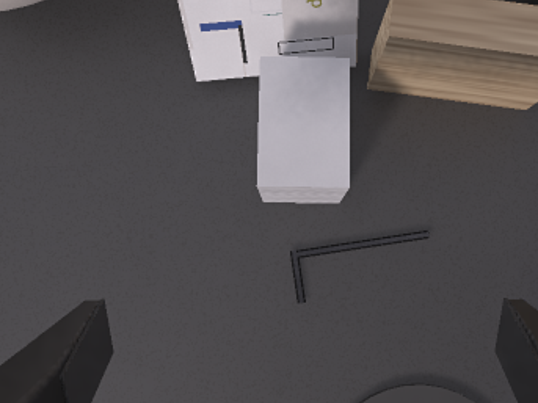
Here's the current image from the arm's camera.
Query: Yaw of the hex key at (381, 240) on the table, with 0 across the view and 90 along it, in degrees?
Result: 8°
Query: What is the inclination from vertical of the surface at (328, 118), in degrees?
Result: 90°
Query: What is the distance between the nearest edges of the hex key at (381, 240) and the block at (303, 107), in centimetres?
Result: 2.0 centimetres
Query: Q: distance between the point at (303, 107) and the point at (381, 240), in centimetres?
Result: 8.1 centimetres
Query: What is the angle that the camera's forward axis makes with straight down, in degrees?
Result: 7°
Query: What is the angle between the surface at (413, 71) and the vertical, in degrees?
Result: 0°
